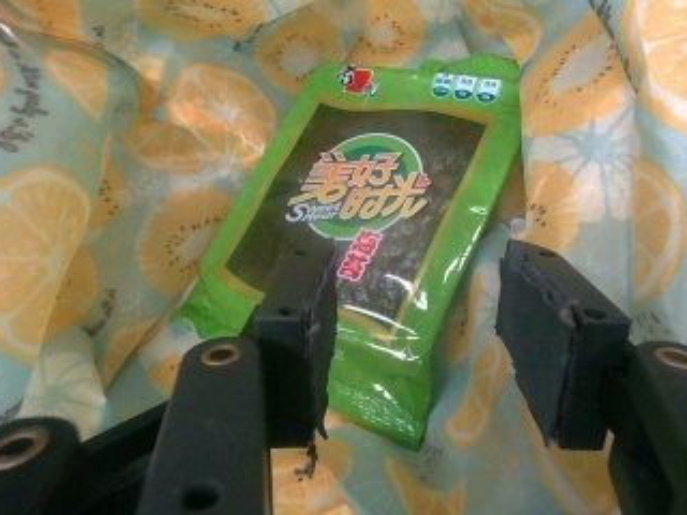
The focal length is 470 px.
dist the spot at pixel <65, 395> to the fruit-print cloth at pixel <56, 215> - 6.1 centimeters
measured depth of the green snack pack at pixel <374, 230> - 17.2 centimeters
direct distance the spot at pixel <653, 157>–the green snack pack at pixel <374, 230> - 9.4 centimeters
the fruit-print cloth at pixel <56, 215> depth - 13.4 centimeters
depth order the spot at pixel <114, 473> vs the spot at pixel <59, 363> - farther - The spot at pixel <59, 363>
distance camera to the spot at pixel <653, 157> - 9.9 centimeters
